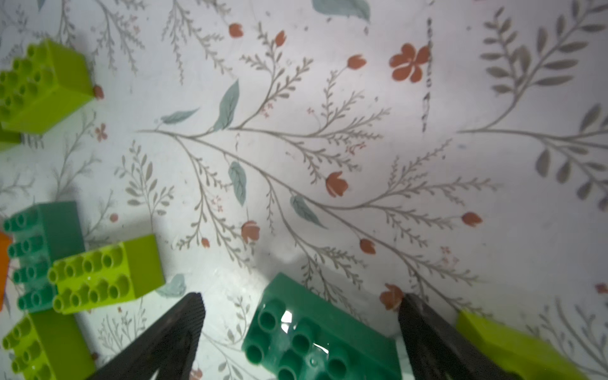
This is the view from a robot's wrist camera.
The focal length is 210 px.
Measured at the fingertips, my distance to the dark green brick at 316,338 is 1.2 cm.
